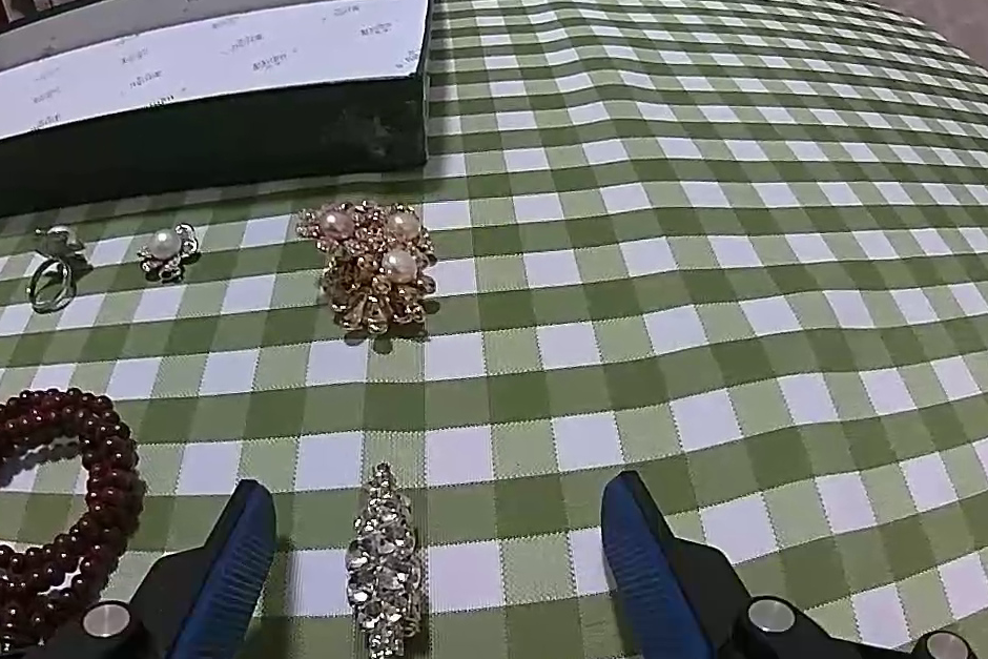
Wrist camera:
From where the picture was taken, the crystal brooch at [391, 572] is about 4.6 inches away.
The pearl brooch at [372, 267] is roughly 1.3 inches across.
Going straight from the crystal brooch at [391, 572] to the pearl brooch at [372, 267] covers 3.2 inches.
